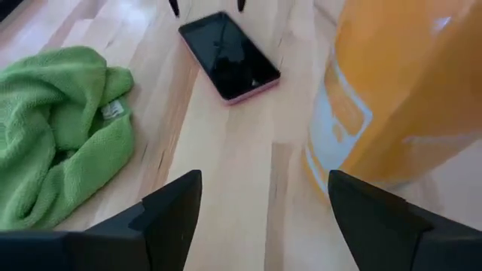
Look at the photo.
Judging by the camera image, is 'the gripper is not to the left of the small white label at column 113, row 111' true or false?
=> true
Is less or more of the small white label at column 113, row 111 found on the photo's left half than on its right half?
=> more
